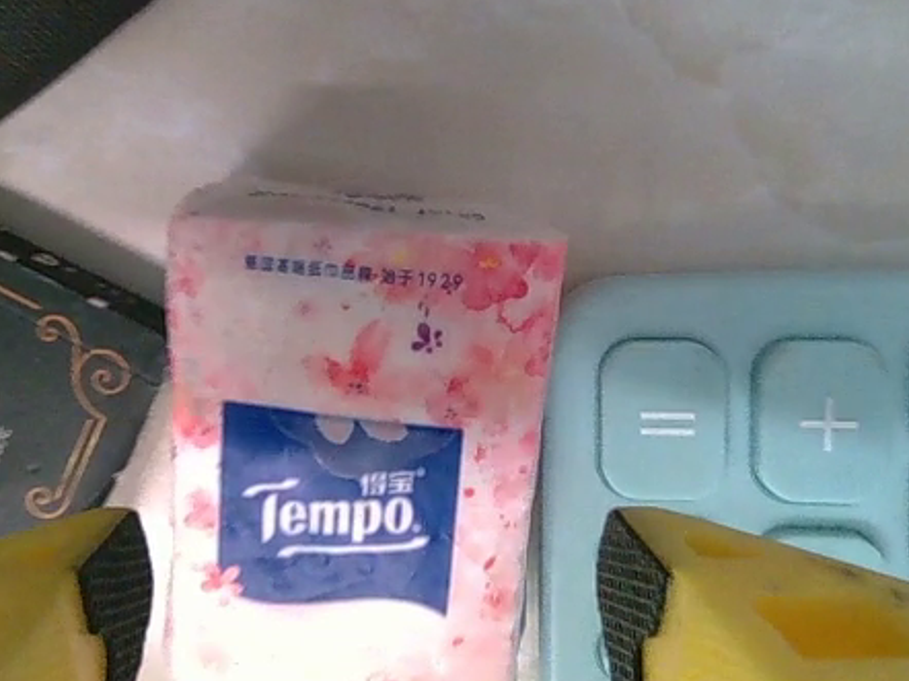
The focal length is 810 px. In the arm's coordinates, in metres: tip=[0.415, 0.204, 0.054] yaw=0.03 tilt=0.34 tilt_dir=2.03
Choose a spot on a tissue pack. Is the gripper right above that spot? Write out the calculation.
Tissue pack: pixel (360, 484)
Spot straight below the gripper: (391, 492)
Offset right in the picture ≈ -0.004 m
Offset up in the picture ≈ 0.001 m
Picture right, in the arm's axes = (cos(yaw), sin(yaw)) = (cos(0.03), sin(0.03)) = (1.000, 0.030)
Picture up, in the arm's axes = (-sin(yaw), cos(yaw)) = (-0.030, 1.000)
Move = offset right · picture right + offset up · picture up = -0.004 · (1.000, 0.030) + 0.001 · (-0.030, 1.000) = (-0.004, 0.001) m
Goal = tip + move = (0.415, 0.204) + (-0.004, 0.001) = (0.411, 0.205) m
Length of the move = √((-0.004)² + 0.001²) = 0.004 m
Lined up (within 0.02 m)? 0.004 < 0.02, so yes
